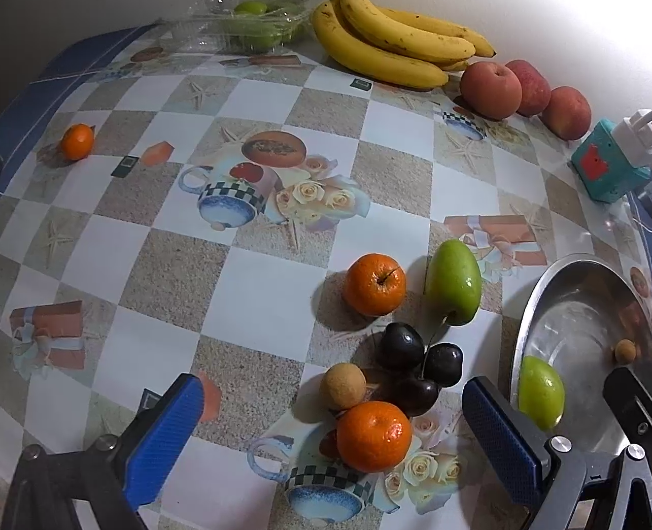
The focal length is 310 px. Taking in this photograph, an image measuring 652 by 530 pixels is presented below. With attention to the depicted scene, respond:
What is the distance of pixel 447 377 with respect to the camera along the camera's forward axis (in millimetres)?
162

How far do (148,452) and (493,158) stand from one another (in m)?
0.337

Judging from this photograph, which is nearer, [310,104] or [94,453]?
[94,453]

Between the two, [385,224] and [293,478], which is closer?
[293,478]

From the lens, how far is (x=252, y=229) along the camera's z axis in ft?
0.689

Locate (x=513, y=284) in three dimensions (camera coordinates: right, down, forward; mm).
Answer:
(147, 13, 214)

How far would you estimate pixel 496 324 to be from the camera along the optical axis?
0.199m

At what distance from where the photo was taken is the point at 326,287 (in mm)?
198

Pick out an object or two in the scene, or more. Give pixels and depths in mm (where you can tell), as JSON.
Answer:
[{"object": "tablecloth", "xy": [249, 293], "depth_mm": 191}, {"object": "small orange", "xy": [77, 141]}, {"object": "longan", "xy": [343, 386], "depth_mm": 152}, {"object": "green jujube", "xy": [454, 281], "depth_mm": 172}]

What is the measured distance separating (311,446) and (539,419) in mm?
144

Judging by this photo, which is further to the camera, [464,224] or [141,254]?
[464,224]

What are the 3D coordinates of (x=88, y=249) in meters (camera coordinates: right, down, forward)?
(-0.185, -0.015, 0.191)

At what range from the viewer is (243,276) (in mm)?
196

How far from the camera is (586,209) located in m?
0.266

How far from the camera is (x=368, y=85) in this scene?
29.0cm

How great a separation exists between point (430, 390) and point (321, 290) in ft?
0.297

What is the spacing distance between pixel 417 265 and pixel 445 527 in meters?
0.185

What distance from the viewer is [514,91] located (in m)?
0.258
